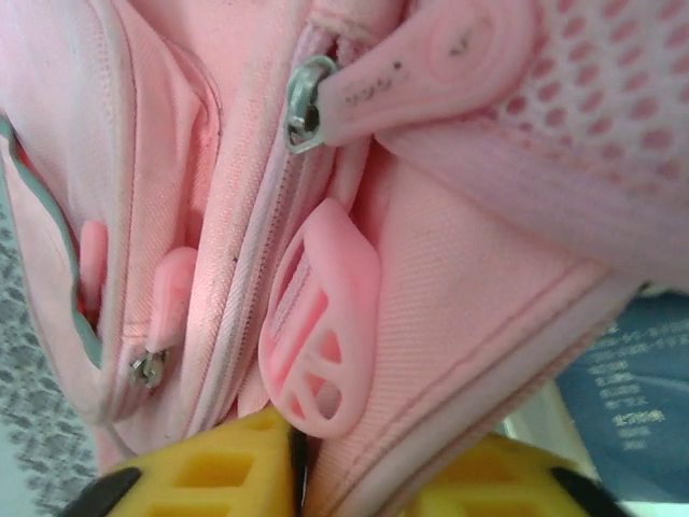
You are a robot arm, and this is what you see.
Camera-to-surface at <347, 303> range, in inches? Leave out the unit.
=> 2.5
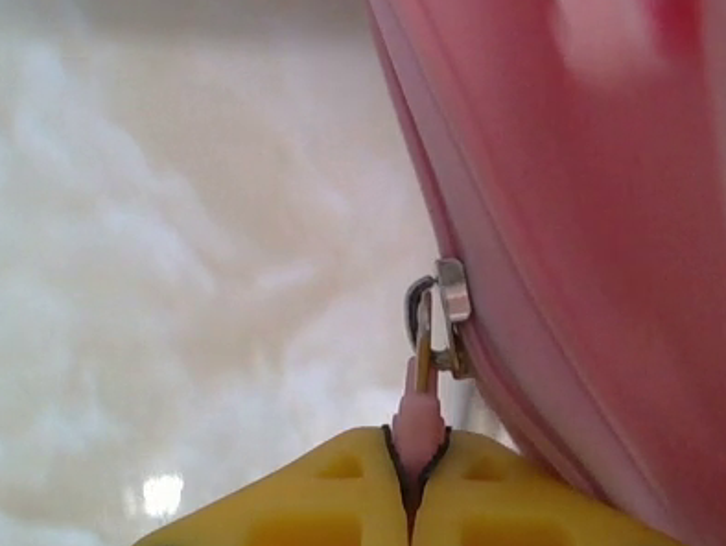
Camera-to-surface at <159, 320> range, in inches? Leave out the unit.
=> 6.8
